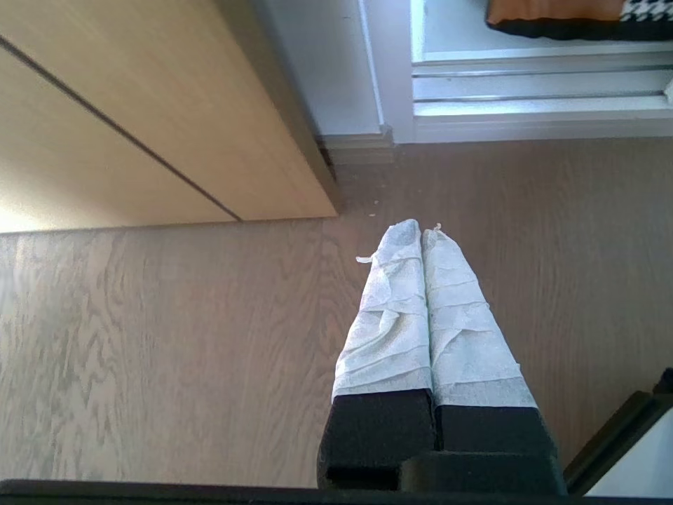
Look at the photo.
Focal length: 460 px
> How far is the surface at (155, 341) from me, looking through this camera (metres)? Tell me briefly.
It's 0.723 m away.
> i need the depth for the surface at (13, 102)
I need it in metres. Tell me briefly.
It's 0.405 m away.
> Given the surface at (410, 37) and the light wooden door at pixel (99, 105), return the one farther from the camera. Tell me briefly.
It would be the surface at (410, 37).
